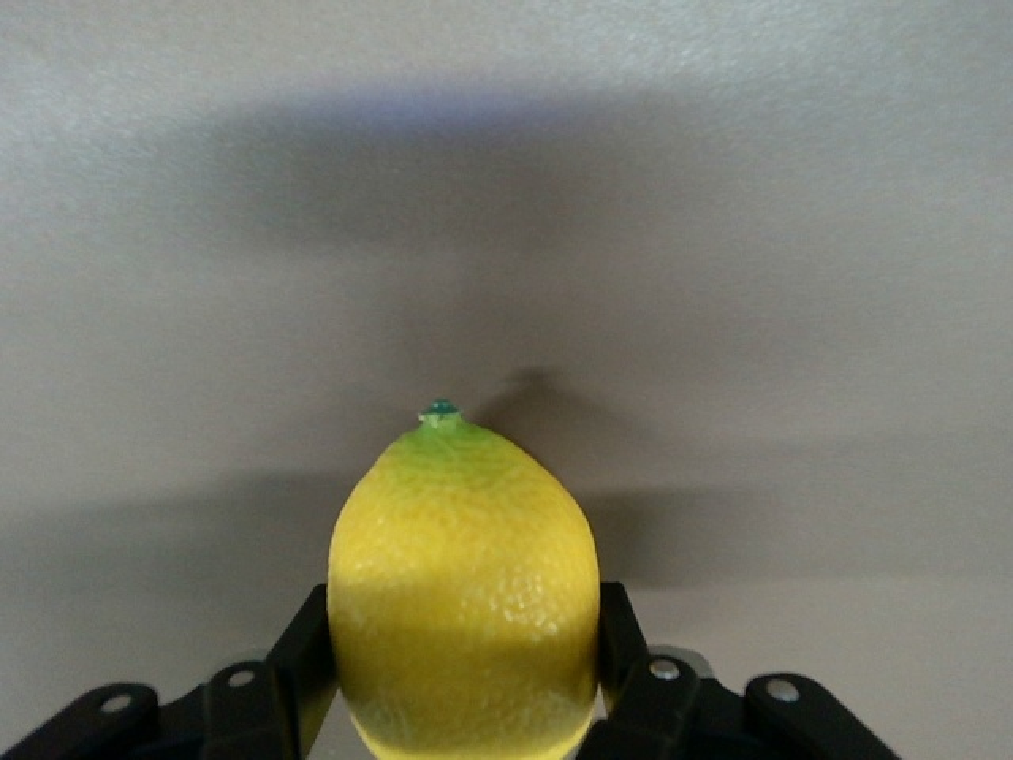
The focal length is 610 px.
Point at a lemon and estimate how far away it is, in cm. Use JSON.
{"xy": [462, 566], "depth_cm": 11.8}
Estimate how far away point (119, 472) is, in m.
0.179
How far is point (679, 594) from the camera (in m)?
0.177
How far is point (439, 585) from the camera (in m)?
0.117
